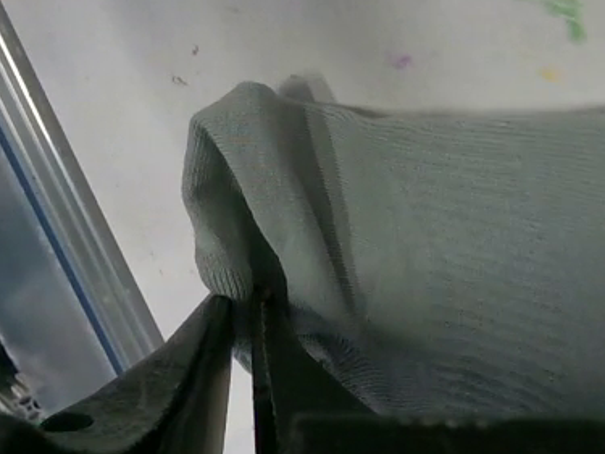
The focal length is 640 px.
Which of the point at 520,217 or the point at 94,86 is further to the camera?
the point at 94,86

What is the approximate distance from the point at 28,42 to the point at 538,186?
0.708 ft

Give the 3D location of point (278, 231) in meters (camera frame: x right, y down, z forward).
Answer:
(-0.006, 0.001, 0.141)

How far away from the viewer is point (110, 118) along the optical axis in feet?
0.70

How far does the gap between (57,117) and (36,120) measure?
0.079 ft

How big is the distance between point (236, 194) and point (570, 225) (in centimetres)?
7.6

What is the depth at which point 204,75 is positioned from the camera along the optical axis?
0.16 m

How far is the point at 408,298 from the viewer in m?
0.13

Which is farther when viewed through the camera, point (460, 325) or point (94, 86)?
point (94, 86)

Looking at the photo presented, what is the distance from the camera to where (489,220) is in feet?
0.35

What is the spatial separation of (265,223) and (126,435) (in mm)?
77

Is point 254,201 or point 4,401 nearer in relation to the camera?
point 254,201

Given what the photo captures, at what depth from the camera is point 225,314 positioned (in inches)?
5.28

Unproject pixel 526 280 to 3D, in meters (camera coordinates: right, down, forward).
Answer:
(0.036, 0.009, 0.106)

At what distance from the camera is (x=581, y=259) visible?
3.81 inches

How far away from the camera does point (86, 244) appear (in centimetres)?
29.2

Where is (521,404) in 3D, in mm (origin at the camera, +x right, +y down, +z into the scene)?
(39, 32, 116)

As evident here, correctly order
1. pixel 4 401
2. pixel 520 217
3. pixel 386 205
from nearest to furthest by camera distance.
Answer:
pixel 520 217 → pixel 386 205 → pixel 4 401

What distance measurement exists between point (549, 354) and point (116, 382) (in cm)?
7.0

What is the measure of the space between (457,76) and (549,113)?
0.02m

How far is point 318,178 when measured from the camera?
13.6 centimetres

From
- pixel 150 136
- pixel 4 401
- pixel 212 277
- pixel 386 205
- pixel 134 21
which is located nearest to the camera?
pixel 386 205

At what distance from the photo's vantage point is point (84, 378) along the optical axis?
43.9 cm
